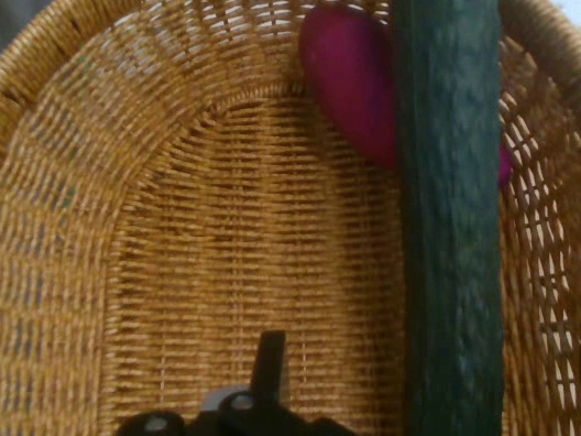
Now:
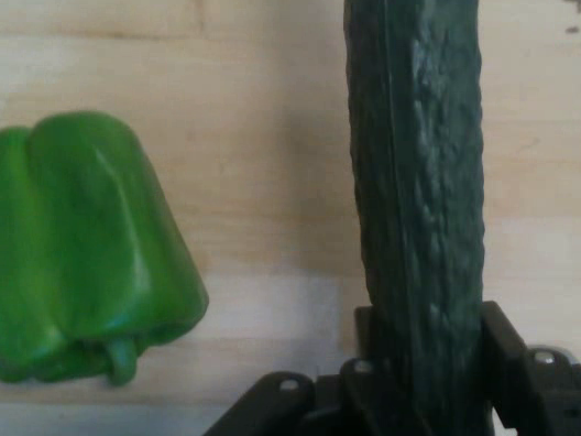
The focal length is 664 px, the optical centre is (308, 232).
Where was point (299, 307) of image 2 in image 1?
out of view
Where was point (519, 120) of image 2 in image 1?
out of view
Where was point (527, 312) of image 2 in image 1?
out of view
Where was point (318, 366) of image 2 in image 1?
out of view
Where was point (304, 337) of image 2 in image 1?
out of view
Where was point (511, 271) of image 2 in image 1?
out of view
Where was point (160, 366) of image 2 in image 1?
out of view
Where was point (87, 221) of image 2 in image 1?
out of view
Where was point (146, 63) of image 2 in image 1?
out of view
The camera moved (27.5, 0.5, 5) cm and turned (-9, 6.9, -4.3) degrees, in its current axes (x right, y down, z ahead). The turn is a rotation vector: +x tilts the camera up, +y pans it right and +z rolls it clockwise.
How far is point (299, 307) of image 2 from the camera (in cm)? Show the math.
Same point in image 1: out of view, so can't triangulate
Depth by eye ≈ 25.2 cm
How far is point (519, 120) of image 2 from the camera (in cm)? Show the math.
Same point in image 1: out of view, so can't triangulate
Depth by eye ≈ 26.9 cm
